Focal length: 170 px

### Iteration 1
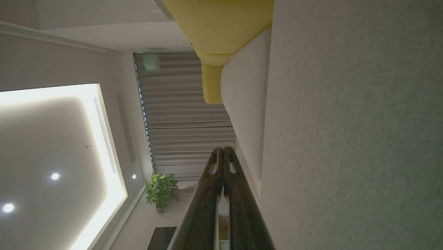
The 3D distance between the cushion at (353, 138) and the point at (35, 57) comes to 2.8 m.
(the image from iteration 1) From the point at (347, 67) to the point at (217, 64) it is 2.4 m.
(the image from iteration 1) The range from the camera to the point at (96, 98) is 2.7 m.

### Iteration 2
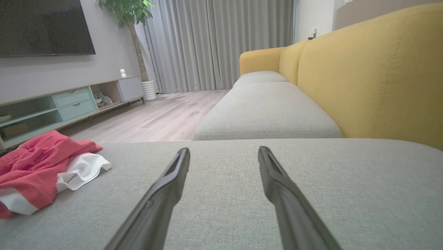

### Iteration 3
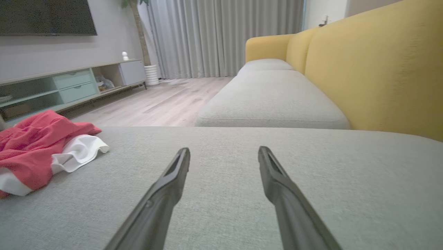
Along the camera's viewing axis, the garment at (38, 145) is 0.3 m out.
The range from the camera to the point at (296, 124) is 0.6 m.

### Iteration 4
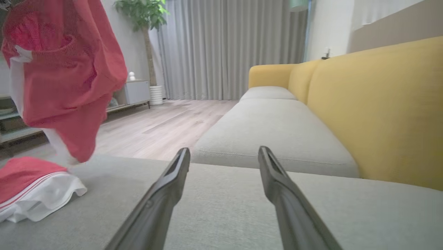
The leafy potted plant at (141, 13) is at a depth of 2.7 m.
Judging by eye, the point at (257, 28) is 3.1 m from the camera.

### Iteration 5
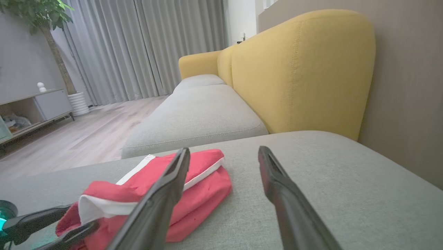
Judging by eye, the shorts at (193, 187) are 0.2 m from the camera.
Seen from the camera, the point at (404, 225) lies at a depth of 0.2 m.
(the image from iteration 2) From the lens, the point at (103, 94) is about 2.6 m away.
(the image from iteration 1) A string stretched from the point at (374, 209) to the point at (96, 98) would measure 3.4 m.

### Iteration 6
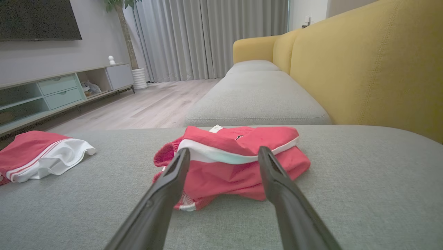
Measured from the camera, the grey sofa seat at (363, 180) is 0.2 m away.
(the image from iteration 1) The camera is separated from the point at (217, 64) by 2.3 m.
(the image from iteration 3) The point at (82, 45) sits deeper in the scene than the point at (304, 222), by 2.1 m.
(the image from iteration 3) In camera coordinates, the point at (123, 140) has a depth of 0.4 m.
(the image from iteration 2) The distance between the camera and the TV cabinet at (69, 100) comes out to 1.8 m.
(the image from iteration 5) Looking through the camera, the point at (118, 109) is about 2.9 m away.
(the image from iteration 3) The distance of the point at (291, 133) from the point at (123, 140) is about 0.4 m.
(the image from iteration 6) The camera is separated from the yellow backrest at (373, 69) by 0.5 m.
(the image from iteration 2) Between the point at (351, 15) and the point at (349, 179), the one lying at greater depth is the point at (351, 15).
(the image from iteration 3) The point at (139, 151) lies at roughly 0.3 m from the camera.
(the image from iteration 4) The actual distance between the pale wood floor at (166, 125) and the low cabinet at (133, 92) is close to 1.1 m.
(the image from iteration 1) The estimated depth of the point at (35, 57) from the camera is 1.7 m.
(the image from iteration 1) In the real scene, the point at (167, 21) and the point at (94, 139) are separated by 2.3 m, point to point.
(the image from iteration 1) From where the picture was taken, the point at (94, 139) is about 2.7 m away.
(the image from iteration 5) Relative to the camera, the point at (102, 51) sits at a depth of 3.1 m.
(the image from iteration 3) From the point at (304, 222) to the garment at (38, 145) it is 0.4 m.
